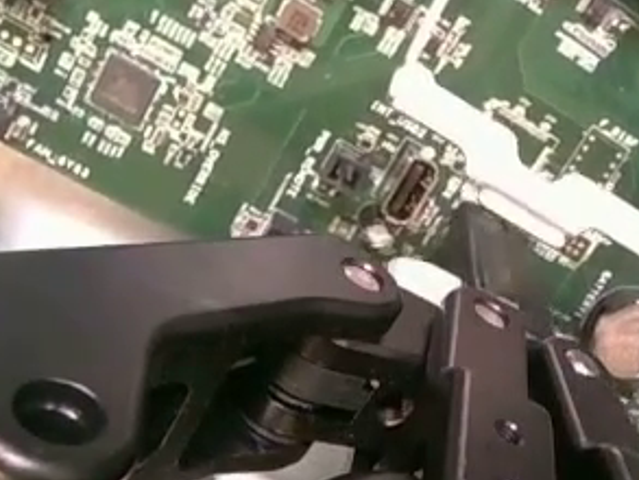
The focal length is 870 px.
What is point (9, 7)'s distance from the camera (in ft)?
0.591

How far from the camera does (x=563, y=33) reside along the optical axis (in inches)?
6.94

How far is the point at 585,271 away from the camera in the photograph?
19.1 centimetres

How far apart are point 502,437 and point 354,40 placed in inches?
4.26

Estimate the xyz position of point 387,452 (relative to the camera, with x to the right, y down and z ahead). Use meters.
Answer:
(0.009, 0.027, 0.109)

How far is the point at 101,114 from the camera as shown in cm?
18.5

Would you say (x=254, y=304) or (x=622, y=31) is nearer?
(x=254, y=304)

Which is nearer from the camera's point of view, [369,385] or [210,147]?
[369,385]

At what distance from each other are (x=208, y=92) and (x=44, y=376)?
11.7 centimetres

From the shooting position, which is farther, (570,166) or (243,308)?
(570,166)

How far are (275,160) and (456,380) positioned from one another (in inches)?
3.81

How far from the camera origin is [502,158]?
0.152 metres

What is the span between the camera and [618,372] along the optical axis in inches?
7.57

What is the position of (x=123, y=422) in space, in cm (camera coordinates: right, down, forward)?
(-1.6, 1.5, 7.2)

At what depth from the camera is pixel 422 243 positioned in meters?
0.190

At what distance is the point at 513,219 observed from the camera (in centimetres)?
16.4

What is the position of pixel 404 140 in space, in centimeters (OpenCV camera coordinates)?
(1.8, -2.1, 18.4)

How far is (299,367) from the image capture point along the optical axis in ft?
0.353

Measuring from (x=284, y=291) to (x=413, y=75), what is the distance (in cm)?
6.2
